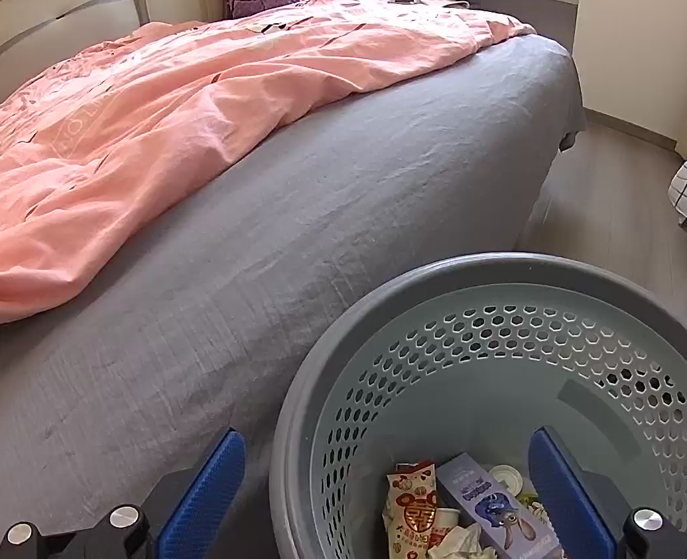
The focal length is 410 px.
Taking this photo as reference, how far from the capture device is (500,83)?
0.51 m

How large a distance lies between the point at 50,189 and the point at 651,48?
2.06 m

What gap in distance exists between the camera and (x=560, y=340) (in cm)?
26.5

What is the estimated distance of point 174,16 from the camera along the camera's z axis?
1.72 meters

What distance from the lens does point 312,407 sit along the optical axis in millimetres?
189

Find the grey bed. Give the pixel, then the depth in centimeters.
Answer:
(186, 313), 22.3 centimeters

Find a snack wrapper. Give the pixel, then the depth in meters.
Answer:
(410, 536), 0.282 meters

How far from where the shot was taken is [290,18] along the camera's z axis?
76.7 cm

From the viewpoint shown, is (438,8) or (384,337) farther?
(438,8)

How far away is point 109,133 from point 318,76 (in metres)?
0.24

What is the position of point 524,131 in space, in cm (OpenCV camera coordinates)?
(24.2, -21.2, 50.1)

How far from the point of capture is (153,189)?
261 mm

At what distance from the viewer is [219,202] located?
0.943 feet

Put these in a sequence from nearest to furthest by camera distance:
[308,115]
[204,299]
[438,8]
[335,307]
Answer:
[204,299] < [335,307] < [308,115] < [438,8]

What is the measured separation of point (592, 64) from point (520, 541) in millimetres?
1968

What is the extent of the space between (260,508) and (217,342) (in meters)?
0.09

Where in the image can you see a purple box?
(501, 519)

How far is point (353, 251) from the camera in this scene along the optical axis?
10.65 inches

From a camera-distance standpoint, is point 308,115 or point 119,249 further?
point 308,115

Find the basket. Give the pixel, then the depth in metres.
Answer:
[319,413], 0.196 metres

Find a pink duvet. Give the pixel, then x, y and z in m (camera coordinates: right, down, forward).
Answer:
(87,147), at (-0.293, -0.158, 0.382)

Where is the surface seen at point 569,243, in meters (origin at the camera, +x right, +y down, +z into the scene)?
(0.616, -0.116, 1.001)
